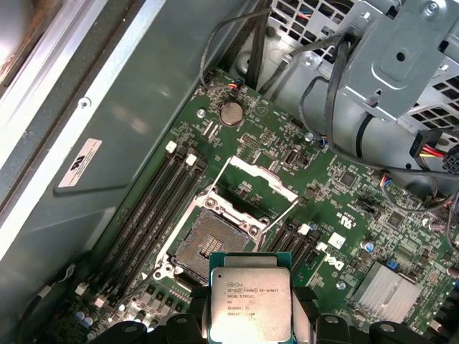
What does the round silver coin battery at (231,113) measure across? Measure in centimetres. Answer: 2.1
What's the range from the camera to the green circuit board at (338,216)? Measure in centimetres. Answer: 26.1
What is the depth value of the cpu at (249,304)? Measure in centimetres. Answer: 14.3
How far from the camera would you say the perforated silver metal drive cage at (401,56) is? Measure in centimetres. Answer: 17.8
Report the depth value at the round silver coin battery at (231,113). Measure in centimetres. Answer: 25.6
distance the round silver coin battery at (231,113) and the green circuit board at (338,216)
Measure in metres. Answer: 0.136
